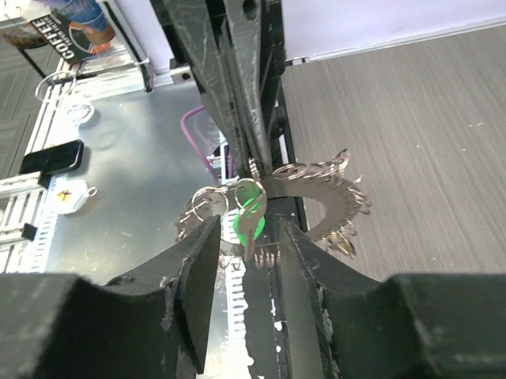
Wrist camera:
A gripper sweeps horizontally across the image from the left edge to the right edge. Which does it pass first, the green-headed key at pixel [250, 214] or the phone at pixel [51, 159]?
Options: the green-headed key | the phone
the phone
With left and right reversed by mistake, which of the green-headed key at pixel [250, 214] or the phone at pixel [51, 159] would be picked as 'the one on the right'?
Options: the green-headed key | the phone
the phone
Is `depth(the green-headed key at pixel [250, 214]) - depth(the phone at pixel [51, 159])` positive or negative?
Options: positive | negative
negative
